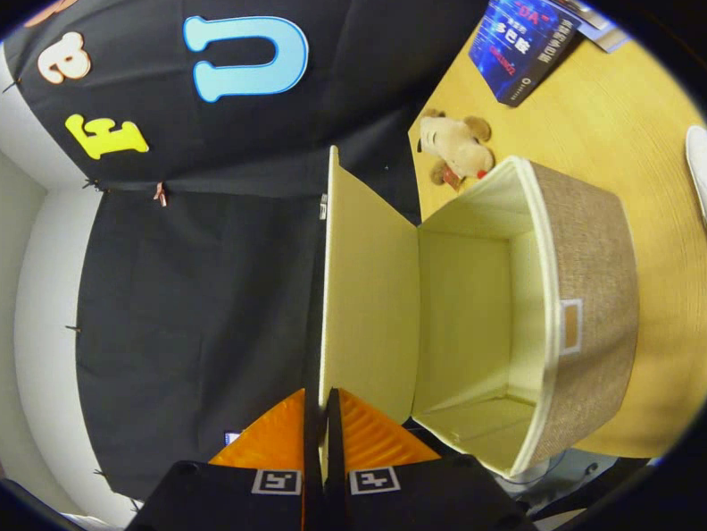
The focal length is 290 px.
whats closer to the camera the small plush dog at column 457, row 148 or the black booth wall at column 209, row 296 the small plush dog
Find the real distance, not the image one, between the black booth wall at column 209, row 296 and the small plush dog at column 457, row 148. 95.4 cm
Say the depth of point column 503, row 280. 37.3 cm
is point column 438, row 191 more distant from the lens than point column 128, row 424 no
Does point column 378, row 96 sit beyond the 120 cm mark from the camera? no
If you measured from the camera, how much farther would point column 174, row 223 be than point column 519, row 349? 68.2 cm
